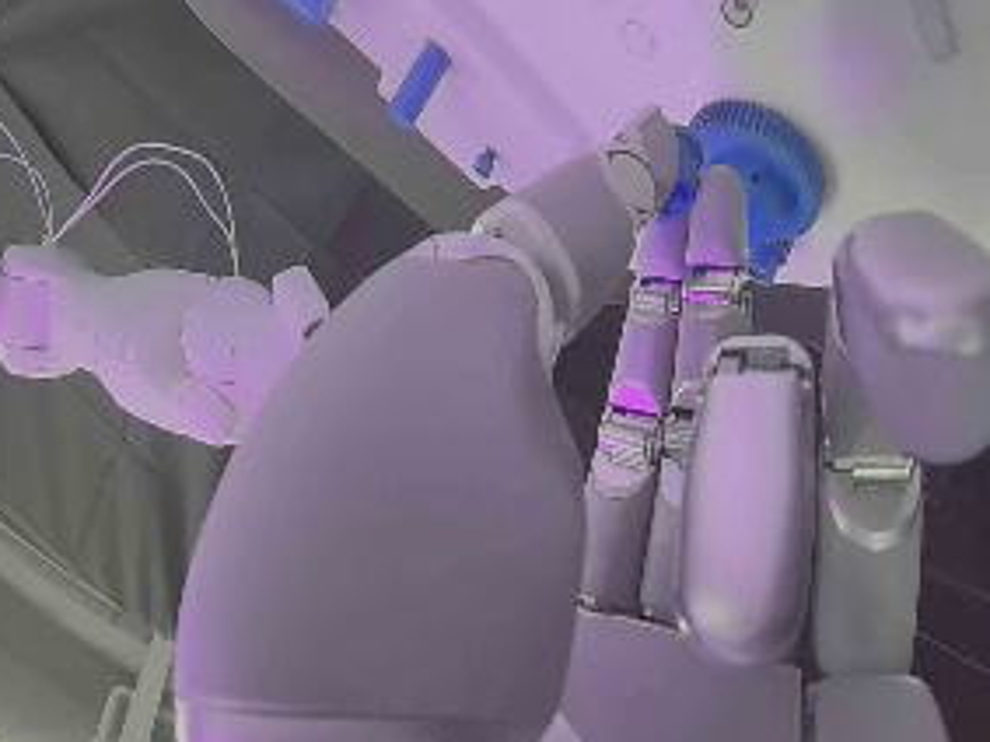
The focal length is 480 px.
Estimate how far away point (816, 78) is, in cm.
13.0
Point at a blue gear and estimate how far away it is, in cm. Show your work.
Position in the image: (785, 176)
Opposite edges: (736, 103), (796, 237)
Apparent span = √((796 - 736)² + (237 - 103)²) = 147 px
Real span ≈ 5.1 cm
Depth = focal length · real span / apparent span = 480 · 5.1 / 147 = 16.7 cm
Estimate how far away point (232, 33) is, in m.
0.52
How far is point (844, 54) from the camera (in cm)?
11.5
